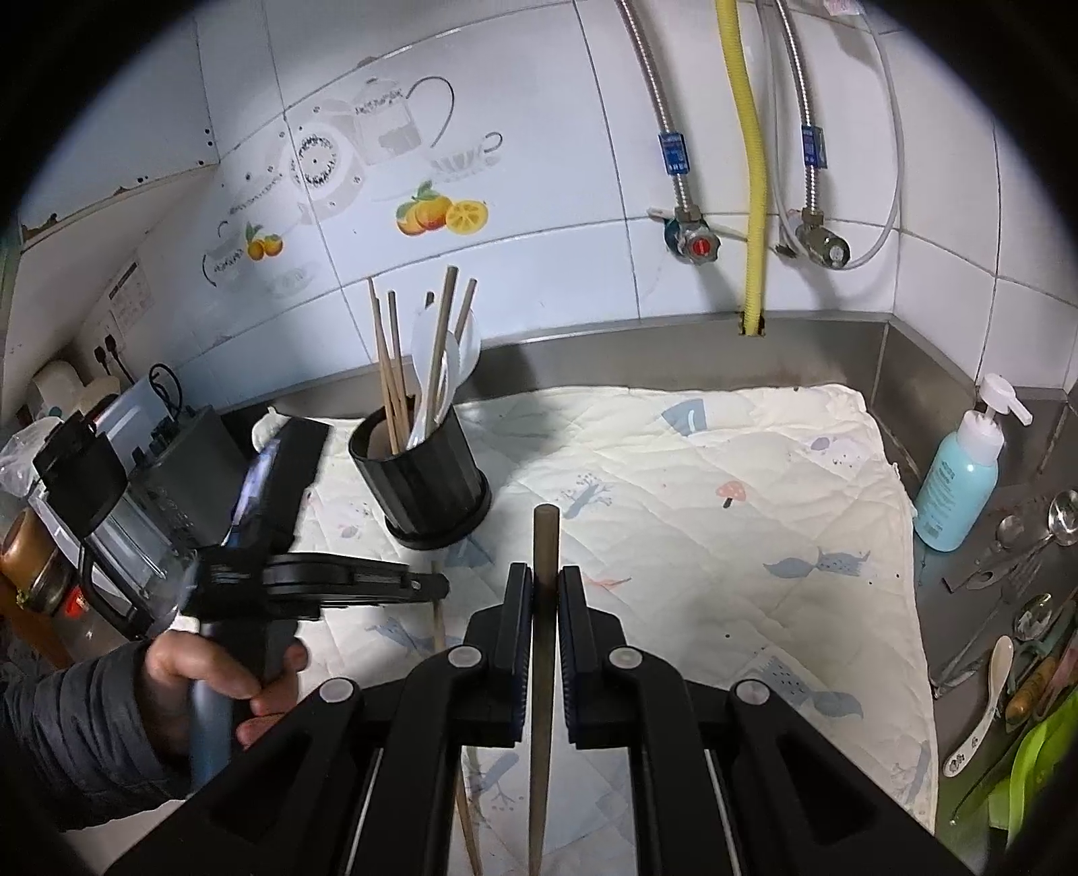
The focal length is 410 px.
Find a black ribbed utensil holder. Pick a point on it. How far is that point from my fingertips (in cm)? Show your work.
Where the fingertips would meet: pixel (544, 579), depth ≈ 12.9 cm
Black ribbed utensil holder: pixel (432, 490), depth ≈ 34.4 cm
Ahead = object depth − fingertip depth = 34.4 − 12.9 = 21.5 cm
Right of the fingertips ≈ -9.4 cm
Down from the fingertips ≈ -1.5 cm
Straight-line distance = √(ahead² + right² + down²) = √(21.5² + (-9.4)² + (-1.5)²) = 23.5 cm
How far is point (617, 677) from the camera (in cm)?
7.4
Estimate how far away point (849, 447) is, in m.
0.324
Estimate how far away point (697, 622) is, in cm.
26.4
